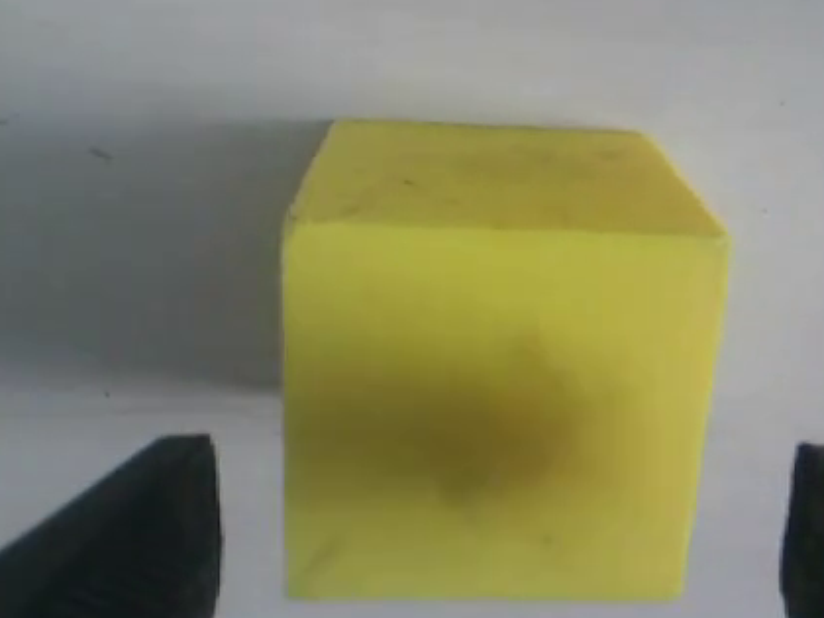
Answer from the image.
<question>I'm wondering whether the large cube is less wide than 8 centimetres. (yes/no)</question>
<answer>Yes</answer>
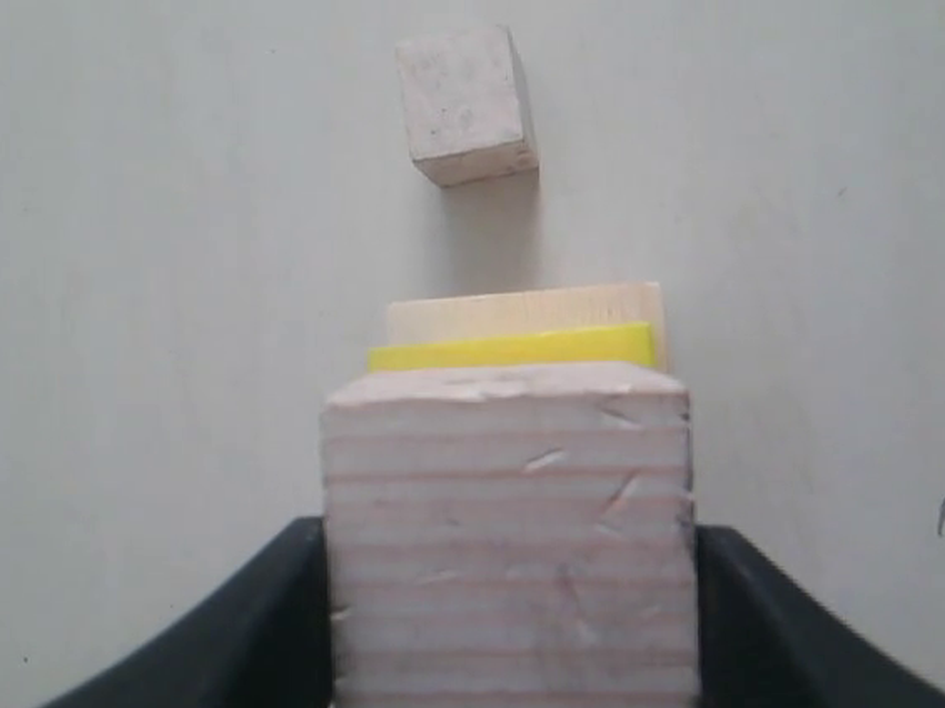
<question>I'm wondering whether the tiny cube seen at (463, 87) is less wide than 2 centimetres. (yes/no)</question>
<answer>No</answer>
